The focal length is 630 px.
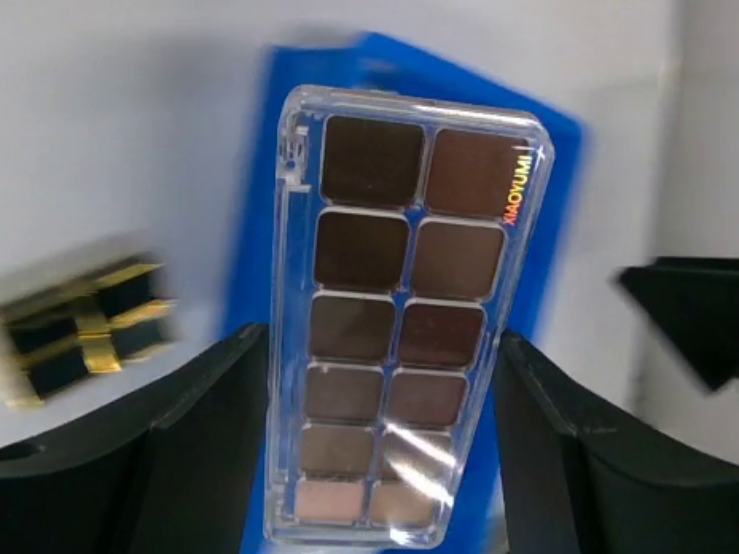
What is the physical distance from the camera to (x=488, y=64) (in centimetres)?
44.1

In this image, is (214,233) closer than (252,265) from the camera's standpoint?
No

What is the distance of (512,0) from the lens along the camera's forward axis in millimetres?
440

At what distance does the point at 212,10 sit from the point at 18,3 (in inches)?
3.37

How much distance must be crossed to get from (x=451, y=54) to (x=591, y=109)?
181 millimetres

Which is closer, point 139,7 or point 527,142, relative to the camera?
point 527,142

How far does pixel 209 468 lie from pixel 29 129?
0.758 ft

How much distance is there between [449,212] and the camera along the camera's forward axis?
126 millimetres

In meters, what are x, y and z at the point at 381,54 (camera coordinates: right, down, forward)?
(0.006, -0.099, 0.278)

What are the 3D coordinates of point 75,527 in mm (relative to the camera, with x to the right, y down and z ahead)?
(-29, 25, 63)

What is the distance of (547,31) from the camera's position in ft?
1.549

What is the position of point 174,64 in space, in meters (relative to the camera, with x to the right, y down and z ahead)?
(-0.095, -0.104, 0.308)

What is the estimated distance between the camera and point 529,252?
40.3 cm

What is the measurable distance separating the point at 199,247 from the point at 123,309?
5.6cm

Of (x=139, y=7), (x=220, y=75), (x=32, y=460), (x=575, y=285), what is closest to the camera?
(x=32, y=460)

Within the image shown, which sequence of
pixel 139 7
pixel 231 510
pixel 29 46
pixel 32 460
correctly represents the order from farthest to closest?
pixel 139 7, pixel 29 46, pixel 231 510, pixel 32 460

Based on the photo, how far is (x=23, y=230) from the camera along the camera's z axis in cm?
28.6

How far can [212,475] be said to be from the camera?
0.106 m

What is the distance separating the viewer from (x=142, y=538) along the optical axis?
79mm

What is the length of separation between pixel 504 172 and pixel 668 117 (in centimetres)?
61.8

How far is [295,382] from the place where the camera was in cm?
14.8

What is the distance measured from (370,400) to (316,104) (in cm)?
7.2

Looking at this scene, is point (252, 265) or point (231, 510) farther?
point (252, 265)
